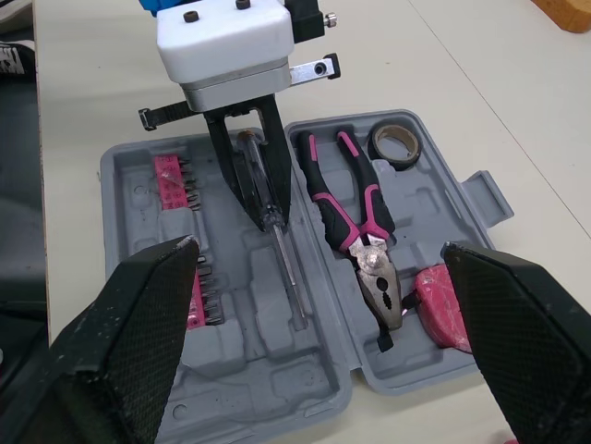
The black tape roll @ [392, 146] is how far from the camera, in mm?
291
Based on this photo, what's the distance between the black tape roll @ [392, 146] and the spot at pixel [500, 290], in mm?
233
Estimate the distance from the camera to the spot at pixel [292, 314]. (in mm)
211
